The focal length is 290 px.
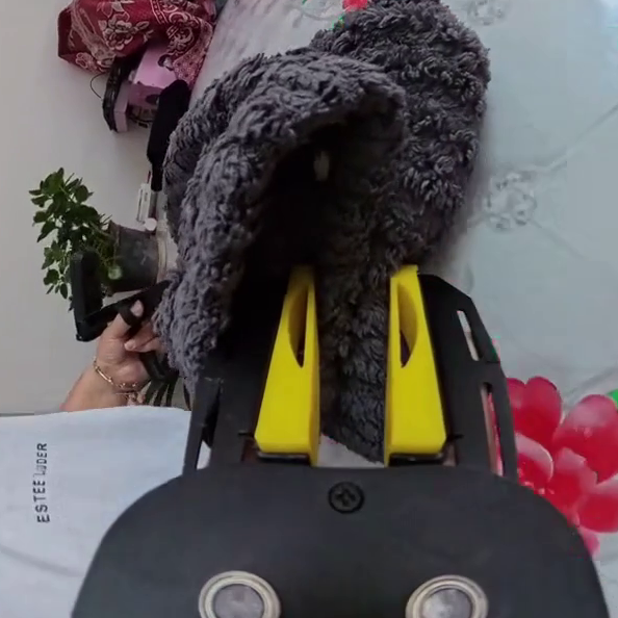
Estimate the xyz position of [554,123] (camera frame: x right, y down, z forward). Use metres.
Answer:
(0.144, -0.105, 0.111)

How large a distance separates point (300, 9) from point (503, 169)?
0.45 metres

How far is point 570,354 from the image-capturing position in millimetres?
123

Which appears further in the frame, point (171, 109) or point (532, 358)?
point (171, 109)

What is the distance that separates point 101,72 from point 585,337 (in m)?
1.73

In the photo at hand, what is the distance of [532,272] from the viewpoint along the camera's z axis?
139 millimetres

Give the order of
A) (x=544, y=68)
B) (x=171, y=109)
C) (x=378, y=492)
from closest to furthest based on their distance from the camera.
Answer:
1. (x=378, y=492)
2. (x=544, y=68)
3. (x=171, y=109)

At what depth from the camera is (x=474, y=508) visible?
0.04m

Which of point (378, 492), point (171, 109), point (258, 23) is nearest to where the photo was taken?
point (378, 492)

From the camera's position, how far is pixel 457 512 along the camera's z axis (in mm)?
43

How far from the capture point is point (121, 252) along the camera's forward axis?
0.86 metres

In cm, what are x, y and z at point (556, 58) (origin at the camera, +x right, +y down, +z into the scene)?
(15.4, -15.1, 9.6)

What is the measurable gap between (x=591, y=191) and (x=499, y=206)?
0.06 m

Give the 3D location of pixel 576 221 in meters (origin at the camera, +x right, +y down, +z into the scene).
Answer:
(0.146, -0.043, 0.114)

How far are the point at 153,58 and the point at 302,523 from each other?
133.5 centimetres

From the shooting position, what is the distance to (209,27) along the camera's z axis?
724 millimetres

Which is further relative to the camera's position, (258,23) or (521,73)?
(258,23)

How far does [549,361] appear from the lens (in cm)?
13.3

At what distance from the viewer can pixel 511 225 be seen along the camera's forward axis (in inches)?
5.73

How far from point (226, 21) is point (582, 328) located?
1.16 m

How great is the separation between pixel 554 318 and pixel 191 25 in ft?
4.23

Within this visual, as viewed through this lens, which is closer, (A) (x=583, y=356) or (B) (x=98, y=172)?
(A) (x=583, y=356)

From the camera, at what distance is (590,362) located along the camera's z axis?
114mm
